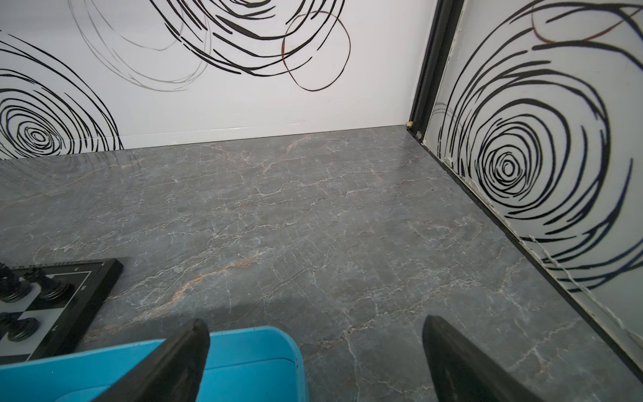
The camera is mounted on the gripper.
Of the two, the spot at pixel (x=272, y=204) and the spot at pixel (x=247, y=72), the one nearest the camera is the spot at pixel (x=272, y=204).
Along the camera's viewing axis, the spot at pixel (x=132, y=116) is 17.2 in out.
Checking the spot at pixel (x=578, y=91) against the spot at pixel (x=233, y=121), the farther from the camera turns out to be the spot at pixel (x=233, y=121).
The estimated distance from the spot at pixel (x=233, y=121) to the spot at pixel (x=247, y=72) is 3.7 in.
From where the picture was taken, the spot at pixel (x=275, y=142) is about 16.5 in away.
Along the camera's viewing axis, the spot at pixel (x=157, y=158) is 15.5 in out.
